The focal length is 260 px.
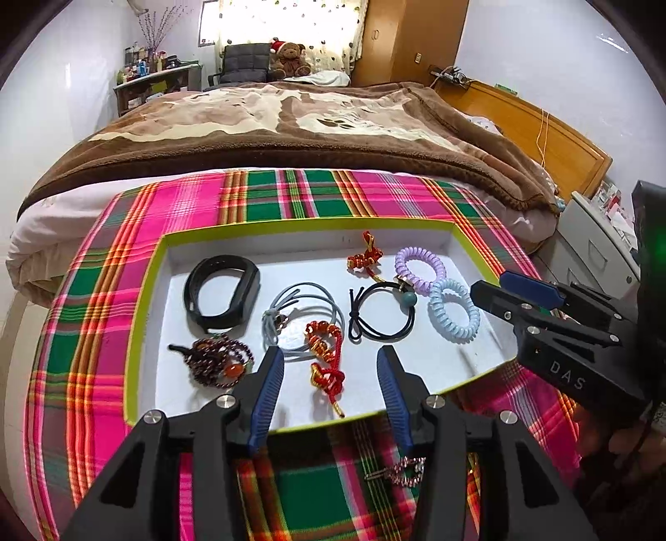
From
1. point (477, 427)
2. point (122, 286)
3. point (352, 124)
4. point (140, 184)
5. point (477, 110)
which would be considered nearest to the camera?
point (477, 427)

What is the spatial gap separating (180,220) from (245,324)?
0.155 meters

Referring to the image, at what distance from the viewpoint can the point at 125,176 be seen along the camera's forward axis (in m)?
0.350

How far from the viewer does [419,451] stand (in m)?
0.064

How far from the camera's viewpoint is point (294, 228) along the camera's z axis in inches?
8.12

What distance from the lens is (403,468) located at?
0.396 feet

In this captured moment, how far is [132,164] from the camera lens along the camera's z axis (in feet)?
1.138

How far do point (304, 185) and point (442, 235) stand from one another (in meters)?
0.173

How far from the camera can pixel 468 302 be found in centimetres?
20.5

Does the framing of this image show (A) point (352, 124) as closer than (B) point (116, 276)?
No

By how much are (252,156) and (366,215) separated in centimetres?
26.8

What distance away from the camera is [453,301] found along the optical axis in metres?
0.212

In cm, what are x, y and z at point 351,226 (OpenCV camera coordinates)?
(2.0, -5.3, 21.8)

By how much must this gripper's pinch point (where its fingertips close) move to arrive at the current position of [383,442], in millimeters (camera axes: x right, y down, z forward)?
(33, 61, 4)

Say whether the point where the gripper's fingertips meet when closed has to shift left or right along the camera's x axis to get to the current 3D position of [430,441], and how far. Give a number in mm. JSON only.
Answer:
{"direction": "right", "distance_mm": 31}

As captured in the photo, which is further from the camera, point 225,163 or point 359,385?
point 225,163

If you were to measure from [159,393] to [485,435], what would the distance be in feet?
0.575

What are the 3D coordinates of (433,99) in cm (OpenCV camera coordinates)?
(65.2, -116.1, 118.0)

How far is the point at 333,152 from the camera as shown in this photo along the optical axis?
17.13 inches

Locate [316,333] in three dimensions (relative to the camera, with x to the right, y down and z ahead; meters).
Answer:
(-0.009, 0.032, 0.171)

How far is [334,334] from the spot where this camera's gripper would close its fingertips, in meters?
0.035

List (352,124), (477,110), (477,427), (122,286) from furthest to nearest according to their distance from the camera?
(477,110)
(352,124)
(122,286)
(477,427)

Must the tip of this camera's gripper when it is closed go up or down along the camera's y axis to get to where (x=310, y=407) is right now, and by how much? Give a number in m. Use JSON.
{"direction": "down", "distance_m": 0.038}

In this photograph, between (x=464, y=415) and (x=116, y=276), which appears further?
(x=116, y=276)

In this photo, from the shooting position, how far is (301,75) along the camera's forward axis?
1699 mm

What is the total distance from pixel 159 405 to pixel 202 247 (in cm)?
12.7

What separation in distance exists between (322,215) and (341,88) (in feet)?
5.554
